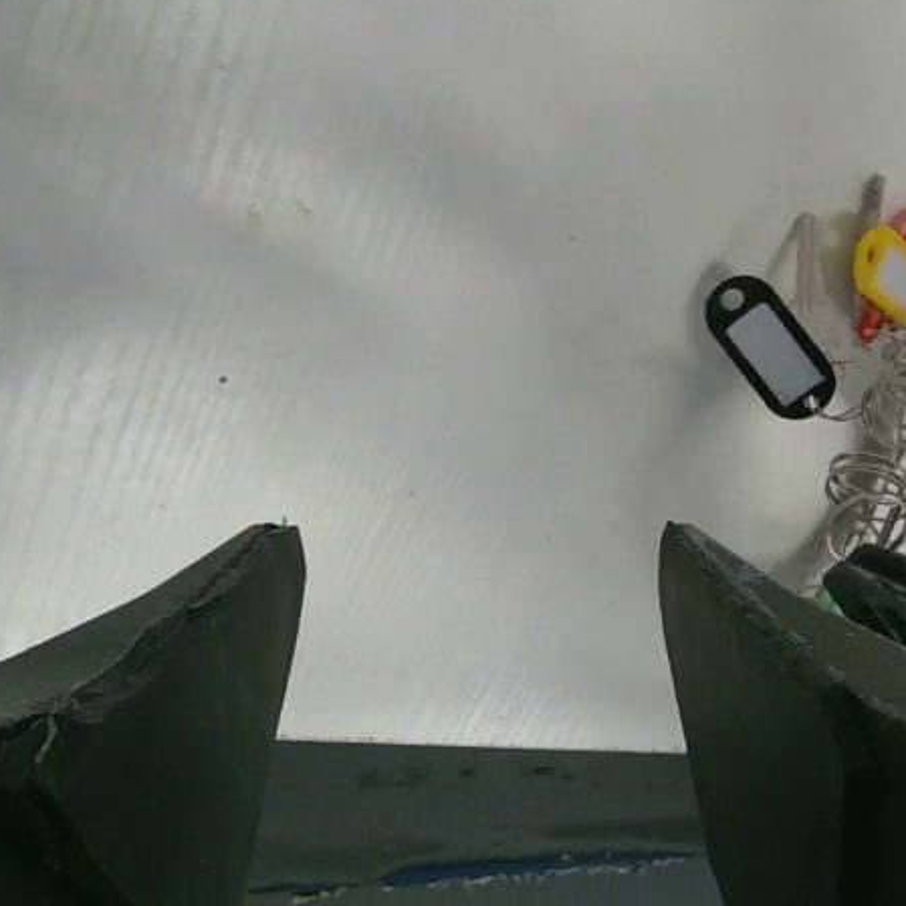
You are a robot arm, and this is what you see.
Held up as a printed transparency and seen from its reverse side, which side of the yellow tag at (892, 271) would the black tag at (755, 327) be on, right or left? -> Right
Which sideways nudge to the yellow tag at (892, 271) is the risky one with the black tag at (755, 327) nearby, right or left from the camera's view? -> Left
